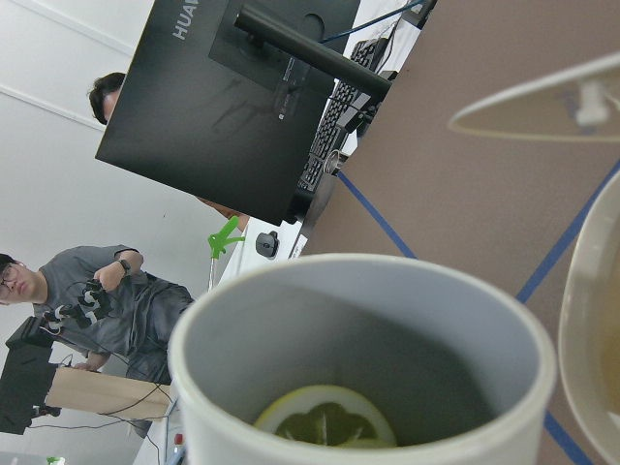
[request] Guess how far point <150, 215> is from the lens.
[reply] about 264.6 centimeters
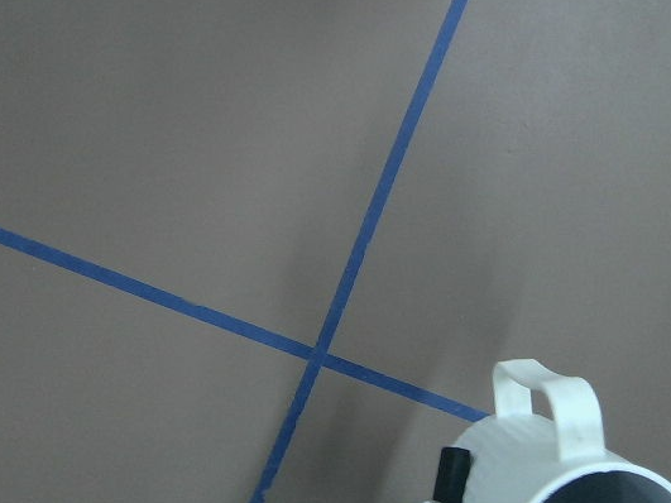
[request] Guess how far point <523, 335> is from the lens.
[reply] about 42.0 centimeters
